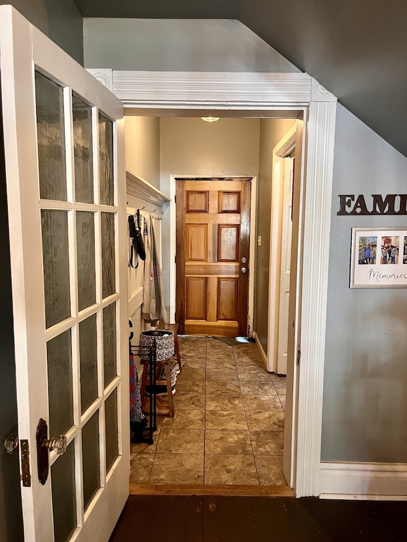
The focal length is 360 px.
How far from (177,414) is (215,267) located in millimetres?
2401

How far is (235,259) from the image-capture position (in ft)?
15.7

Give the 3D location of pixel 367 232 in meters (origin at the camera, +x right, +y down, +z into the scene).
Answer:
(0.78, -0.19, 1.70)

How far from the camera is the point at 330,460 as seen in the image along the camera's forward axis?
184 cm

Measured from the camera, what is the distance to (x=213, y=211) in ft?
15.4

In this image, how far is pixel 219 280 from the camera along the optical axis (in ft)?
15.8

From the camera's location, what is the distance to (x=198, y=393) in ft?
10.1

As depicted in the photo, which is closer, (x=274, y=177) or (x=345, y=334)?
(x=345, y=334)

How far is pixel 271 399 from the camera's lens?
2.99 meters

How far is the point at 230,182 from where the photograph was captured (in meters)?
4.57

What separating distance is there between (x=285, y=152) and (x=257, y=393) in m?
2.11

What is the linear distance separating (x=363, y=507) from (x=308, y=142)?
182cm

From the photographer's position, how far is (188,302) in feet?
16.3

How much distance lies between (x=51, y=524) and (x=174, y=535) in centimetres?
80

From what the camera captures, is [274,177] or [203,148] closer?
[274,177]

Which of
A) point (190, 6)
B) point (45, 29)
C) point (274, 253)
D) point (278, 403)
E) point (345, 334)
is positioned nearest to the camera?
point (45, 29)

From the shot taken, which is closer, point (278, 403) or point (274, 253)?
point (278, 403)

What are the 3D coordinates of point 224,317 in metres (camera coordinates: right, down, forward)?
(0.29, 0.64, 4.91)

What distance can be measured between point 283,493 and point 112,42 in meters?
2.35

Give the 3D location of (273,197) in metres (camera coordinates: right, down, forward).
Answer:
(0.67, -0.71, 3.42)

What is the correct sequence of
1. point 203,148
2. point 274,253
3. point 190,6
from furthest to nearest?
1. point 203,148
2. point 274,253
3. point 190,6

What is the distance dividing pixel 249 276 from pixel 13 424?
378 centimetres

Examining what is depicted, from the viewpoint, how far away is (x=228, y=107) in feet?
5.45
